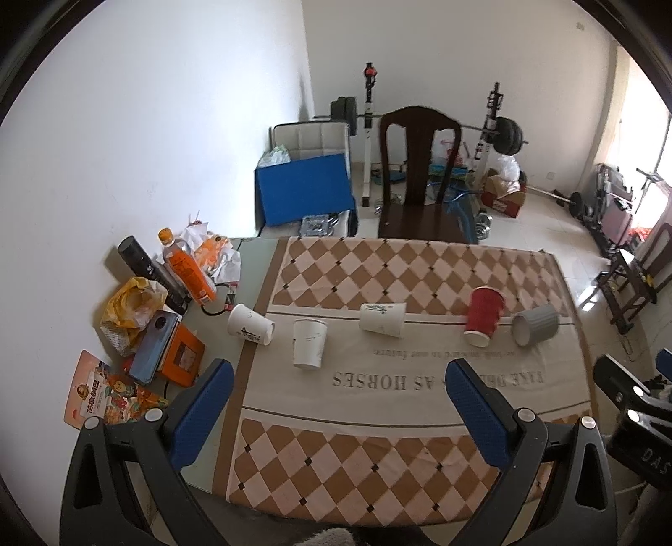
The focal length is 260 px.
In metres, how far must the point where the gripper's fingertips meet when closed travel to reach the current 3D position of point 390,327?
0.384

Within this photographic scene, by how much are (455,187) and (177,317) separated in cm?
206.8

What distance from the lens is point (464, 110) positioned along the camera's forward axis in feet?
5.551

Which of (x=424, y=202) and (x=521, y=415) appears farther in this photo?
(x=424, y=202)

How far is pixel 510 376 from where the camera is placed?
451mm

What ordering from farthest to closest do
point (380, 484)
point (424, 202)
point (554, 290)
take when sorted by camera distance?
point (424, 202) → point (554, 290) → point (380, 484)

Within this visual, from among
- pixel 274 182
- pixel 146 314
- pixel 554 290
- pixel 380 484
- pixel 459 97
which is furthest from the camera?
pixel 459 97

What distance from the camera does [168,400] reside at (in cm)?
45.6

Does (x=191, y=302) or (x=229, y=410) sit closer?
(x=229, y=410)

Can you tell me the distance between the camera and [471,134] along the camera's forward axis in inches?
71.08

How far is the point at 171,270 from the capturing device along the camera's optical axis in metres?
0.565

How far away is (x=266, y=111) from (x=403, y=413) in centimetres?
139.4

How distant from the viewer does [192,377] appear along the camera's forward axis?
488 mm

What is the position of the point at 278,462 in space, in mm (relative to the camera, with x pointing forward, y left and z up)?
(392, 111, -332)

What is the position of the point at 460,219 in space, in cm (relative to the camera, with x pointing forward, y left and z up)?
(164.2, -86.9, 46.5)

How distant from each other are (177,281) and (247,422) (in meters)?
0.405

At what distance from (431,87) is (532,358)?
2187mm

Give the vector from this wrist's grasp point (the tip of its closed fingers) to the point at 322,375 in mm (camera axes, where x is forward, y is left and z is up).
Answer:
(368, 30, -146)

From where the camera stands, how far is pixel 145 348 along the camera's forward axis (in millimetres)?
404

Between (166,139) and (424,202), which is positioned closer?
(166,139)

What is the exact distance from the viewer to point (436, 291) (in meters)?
0.601

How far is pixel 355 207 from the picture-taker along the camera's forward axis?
1337 millimetres

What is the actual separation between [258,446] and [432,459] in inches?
13.01

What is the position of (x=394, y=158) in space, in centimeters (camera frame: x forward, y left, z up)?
(225.5, -55.3, 123.0)

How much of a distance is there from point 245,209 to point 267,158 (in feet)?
0.999

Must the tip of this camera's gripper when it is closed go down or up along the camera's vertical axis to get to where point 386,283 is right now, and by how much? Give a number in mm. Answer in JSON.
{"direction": "up", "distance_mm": 38}

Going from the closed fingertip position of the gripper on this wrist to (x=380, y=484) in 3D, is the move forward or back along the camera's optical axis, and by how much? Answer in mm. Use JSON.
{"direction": "forward", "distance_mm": 227}
